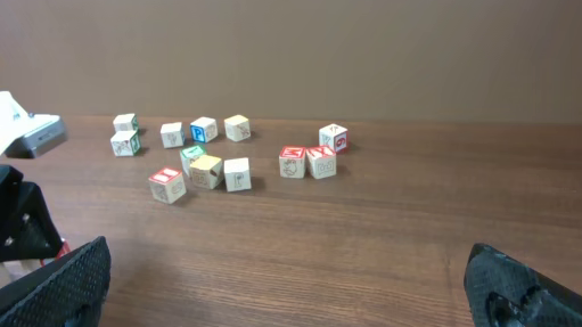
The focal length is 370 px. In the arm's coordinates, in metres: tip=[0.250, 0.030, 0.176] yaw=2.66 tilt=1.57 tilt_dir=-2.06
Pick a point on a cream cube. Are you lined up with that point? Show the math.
Cream cube: pixel (237, 171)
Spot straight below the gripper: below the picture
Offset right in the picture ≈ -0.073 m
Offset up in the picture ≈ 0.314 m
Picture right, in the arm's axes = (cos(yaw), sin(yaw)) = (cos(2.66), sin(2.66)) = (-0.886, 0.463)
Picture up, in the arm's axes = (-sin(yaw), cos(yaw)) = (-0.463, -0.886)
Move = offset right × picture right + offset up × picture up = -0.073 × (-0.886, 0.463) + 0.314 × (-0.463, -0.886) = (-0.081, -0.312) m
Target = tip + move = (0.250, 0.030) + (-0.081, -0.312) = (0.169, -0.282) m
Distance to move = √((-0.081)² + (-0.312)²) = 0.322 m
Lined up (within 0.02 m)? 0.322 ≥ 0.02, so no
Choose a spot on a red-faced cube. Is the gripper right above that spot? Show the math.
Red-faced cube: pixel (166, 179)
Spot straight below the gripper: below the picture
Offset right in the picture ≈ -0.155 m
Offset up in the picture ≈ 0.301 m
Picture right, in the arm's axes = (cos(yaw), sin(yaw)) = (cos(2.66), sin(2.66)) = (-0.886, 0.463)
Picture up, in the arm's axes = (-sin(yaw), cos(yaw)) = (-0.463, -0.886)
Move = offset right × picture right + offset up × picture up = -0.155 × (-0.886, 0.463) + 0.301 × (-0.463, -0.886) = (-0.002, -0.338) m
Target = tip + move = (0.250, 0.030) + (-0.002, -0.338) = (0.248, -0.308) m
Distance to move = √((-0.002)² + (-0.338)²) = 0.338 m
Lined up (within 0.02 m)? 0.338 ≥ 0.02, so no
